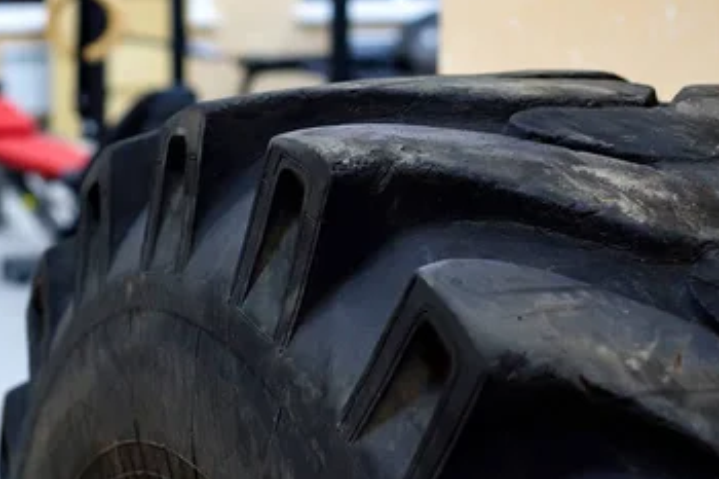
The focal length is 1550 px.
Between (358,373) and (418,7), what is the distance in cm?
898

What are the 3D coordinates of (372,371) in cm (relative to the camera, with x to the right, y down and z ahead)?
(0, 4, 48)

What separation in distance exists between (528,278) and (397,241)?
8cm

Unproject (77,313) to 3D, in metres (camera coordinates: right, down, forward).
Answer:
(-0.14, 0.04, 0.79)

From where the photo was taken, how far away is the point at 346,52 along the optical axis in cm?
353

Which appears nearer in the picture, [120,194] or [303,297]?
[303,297]

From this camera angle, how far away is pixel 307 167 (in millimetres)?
526

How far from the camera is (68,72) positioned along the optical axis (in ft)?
27.0

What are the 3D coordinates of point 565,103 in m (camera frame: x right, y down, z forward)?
(0.08, -0.05, 0.63)

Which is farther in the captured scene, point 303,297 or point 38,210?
point 38,210

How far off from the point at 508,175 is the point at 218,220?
0.17 meters

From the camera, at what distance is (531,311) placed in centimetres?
43

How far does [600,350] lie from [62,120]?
809cm

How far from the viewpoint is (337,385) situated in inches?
19.9

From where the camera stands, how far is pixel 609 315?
1.45 feet

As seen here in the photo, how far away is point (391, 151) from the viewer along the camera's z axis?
1.70ft

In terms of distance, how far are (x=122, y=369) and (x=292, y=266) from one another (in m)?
0.19

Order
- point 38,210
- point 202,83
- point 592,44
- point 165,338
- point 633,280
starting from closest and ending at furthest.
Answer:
point 633,280 < point 165,338 < point 592,44 < point 38,210 < point 202,83

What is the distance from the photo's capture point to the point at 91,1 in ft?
13.2

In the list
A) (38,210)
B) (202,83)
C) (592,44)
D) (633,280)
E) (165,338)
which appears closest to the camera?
(633,280)

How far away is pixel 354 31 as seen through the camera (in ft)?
30.2

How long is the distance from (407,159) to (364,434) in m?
0.10
